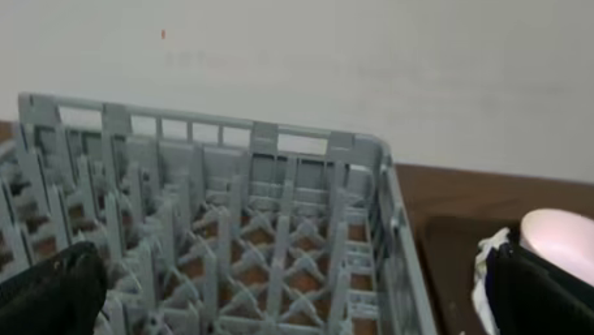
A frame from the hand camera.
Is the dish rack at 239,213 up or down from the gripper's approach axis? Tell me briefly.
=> Go down.
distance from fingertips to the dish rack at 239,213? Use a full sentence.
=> Measured at the fingertips, my distance to the dish rack at 239,213 is 39.8 cm.
